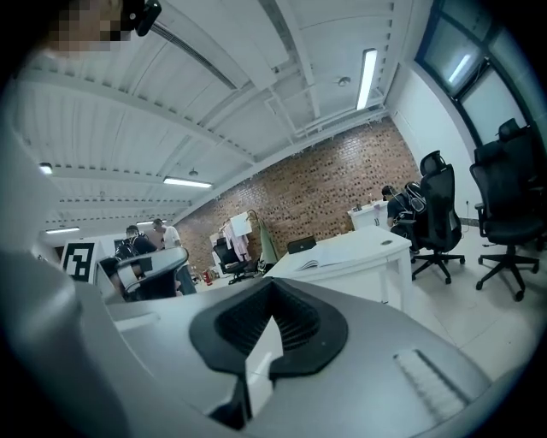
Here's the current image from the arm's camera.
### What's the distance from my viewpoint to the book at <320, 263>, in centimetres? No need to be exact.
63 cm

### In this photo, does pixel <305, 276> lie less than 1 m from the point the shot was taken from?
Yes

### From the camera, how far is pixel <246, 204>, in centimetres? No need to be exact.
339 cm

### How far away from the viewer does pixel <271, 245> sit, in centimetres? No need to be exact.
275 cm

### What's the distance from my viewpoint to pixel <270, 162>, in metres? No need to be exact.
3.04 m

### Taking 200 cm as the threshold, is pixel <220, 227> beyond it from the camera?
Yes

